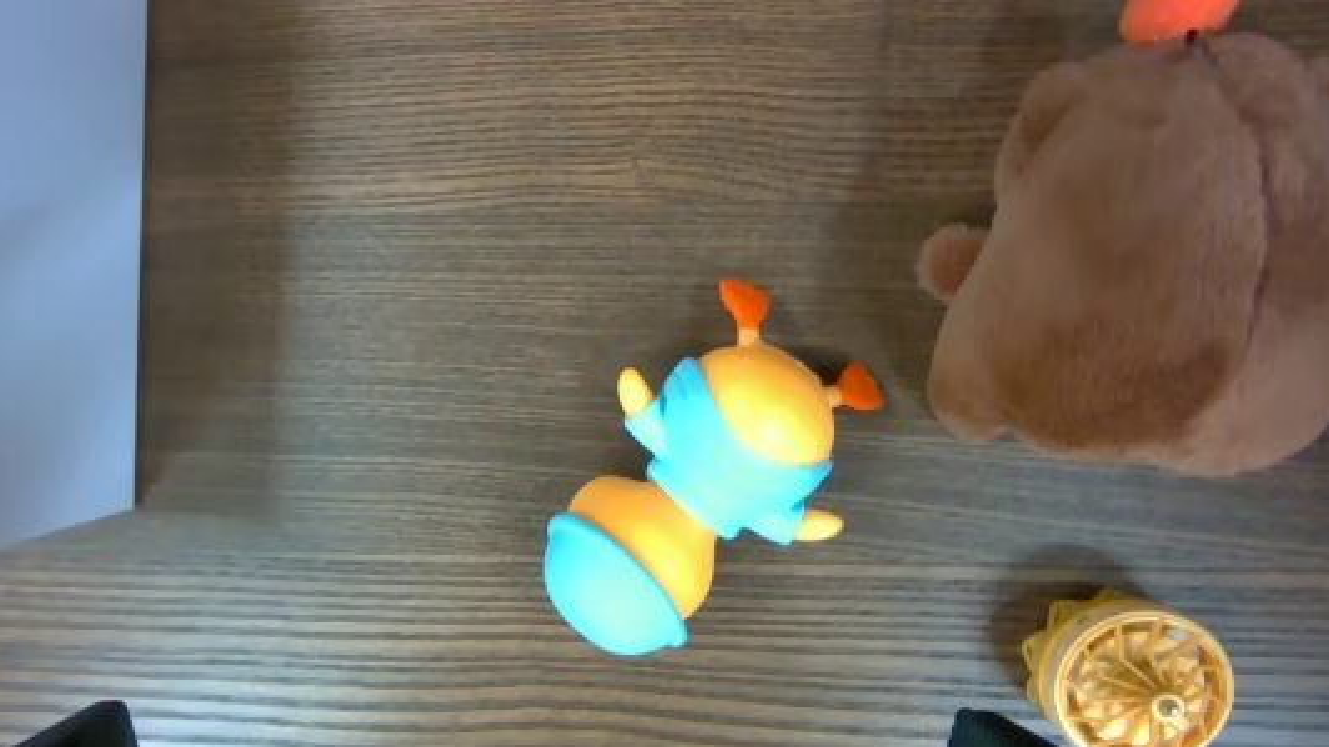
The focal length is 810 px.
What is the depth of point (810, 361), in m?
0.27
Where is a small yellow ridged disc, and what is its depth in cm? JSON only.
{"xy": [1130, 680], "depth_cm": 24.1}
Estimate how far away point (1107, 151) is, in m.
0.19
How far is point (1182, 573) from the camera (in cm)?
25.9
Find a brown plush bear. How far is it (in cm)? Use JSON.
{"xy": [1167, 251], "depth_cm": 17.5}
